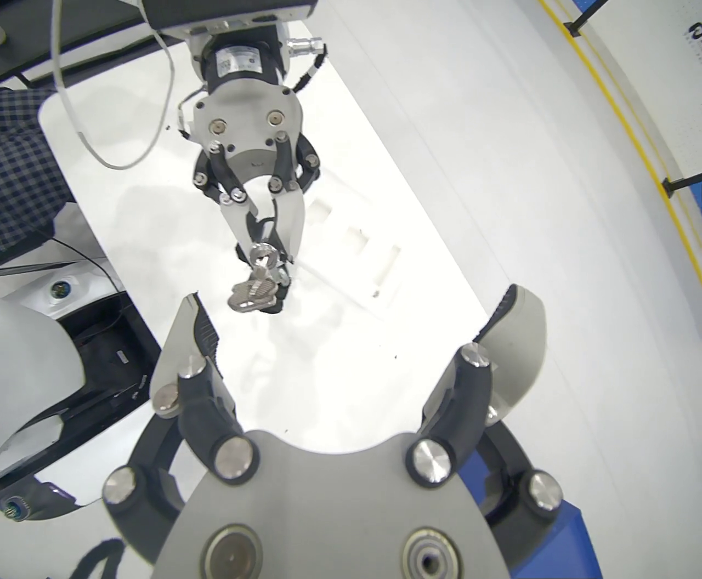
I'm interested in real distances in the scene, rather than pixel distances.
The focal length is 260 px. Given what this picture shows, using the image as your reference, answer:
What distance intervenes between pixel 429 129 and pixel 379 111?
0.285 m

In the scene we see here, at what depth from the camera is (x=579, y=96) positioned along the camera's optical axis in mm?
1655

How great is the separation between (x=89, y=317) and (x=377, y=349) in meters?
0.779

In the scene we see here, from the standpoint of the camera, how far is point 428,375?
554 mm

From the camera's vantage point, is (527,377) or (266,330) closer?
(527,377)

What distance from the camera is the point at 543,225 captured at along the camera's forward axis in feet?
4.736

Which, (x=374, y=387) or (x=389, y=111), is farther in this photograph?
(x=389, y=111)

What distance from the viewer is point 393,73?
1365 millimetres

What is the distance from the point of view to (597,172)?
5.244 feet

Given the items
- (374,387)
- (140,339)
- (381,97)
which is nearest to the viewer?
(374,387)

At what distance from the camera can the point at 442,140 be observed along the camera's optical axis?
1.374 meters

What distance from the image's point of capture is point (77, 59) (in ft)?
3.215

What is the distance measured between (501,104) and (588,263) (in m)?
1.099

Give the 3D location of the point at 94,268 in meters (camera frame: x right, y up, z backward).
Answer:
(-0.654, 0.033, -0.681)

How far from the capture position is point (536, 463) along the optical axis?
1245 mm

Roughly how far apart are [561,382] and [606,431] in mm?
480

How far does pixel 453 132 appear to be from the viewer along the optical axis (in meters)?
1.396

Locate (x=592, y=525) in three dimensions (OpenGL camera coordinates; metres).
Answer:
(1.462, -1.395, -1.266)

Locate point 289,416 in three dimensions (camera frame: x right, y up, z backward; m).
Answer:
(-0.092, -0.256, -0.490)

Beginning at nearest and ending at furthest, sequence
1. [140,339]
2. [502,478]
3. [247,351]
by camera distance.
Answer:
[502,478], [247,351], [140,339]

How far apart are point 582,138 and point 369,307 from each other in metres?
2.189

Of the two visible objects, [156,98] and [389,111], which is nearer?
[156,98]

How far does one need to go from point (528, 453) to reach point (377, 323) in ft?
4.529
